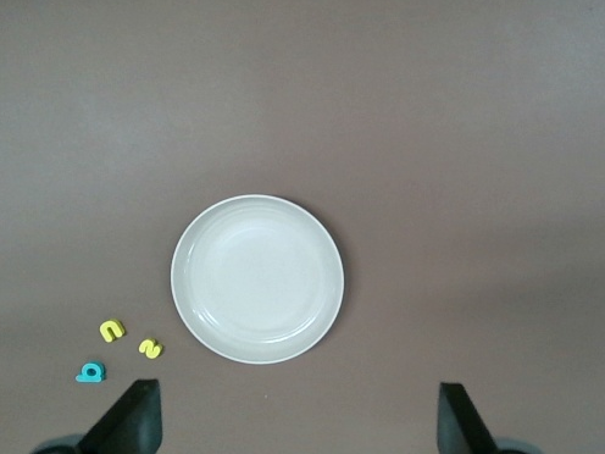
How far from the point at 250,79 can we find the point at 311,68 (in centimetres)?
6.9

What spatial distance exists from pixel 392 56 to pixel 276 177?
187mm

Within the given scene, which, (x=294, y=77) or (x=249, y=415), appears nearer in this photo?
(x=294, y=77)

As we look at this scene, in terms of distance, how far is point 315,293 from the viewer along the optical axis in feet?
1.81

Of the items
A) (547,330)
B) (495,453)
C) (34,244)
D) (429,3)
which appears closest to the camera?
(495,453)

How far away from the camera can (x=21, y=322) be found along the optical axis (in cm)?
60.0

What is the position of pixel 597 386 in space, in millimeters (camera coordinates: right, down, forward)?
(355, 192, 543)

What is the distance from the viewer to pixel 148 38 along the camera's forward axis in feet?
1.76

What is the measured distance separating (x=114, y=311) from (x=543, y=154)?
1.764 feet

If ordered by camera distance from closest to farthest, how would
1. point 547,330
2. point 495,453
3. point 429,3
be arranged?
1. point 495,453
2. point 429,3
3. point 547,330

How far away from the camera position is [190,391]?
23.42 inches

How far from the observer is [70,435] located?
61.6cm

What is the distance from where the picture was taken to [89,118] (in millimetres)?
555

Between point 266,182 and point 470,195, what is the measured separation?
234mm

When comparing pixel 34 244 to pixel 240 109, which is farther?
pixel 34 244

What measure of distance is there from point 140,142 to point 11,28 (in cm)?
19.0

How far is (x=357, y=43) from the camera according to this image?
20.27 inches

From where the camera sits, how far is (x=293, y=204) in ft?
1.72

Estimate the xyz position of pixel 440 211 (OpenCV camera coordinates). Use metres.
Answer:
(0.159, -0.018, 0.533)

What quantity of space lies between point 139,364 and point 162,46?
37.8cm

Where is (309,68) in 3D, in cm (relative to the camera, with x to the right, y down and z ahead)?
(0.8, -17.6, 52.4)

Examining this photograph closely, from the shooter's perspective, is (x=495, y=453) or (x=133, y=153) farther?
(x=133, y=153)

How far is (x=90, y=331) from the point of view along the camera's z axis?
0.59 metres
